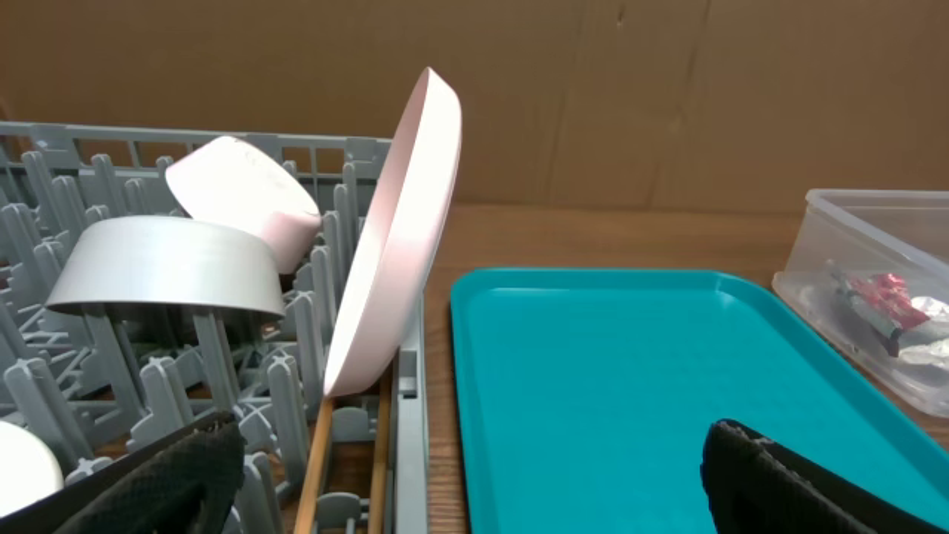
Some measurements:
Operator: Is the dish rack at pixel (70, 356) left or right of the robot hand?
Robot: Left
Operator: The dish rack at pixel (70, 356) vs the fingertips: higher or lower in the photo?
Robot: Higher
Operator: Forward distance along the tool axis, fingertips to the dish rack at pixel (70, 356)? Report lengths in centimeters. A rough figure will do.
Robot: ~18 centimeters
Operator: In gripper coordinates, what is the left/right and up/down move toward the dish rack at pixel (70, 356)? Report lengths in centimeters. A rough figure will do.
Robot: Left 26 centimeters / down 12 centimeters
